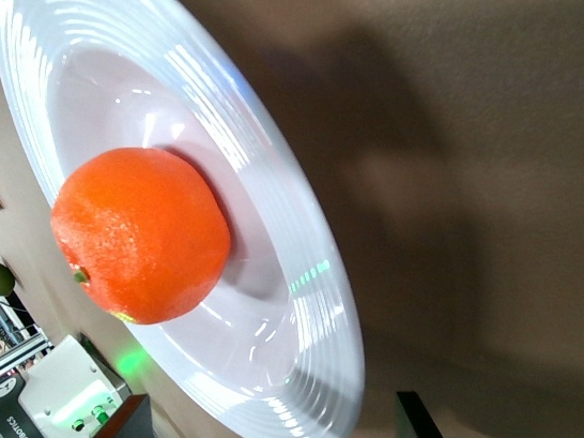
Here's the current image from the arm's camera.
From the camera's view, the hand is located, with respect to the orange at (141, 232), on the right.
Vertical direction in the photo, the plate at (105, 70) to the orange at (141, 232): down.
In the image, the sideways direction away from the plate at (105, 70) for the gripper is right.
